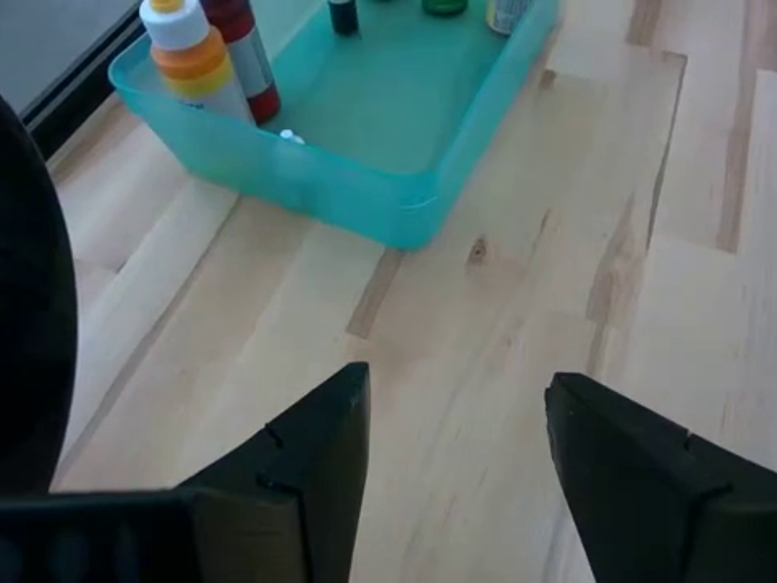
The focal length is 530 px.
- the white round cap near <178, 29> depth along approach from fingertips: 0.166 m
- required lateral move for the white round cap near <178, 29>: left
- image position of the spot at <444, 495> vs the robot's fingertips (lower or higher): lower
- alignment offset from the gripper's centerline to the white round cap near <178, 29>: 0.118 m left, 0.089 m up
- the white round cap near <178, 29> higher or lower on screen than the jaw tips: higher
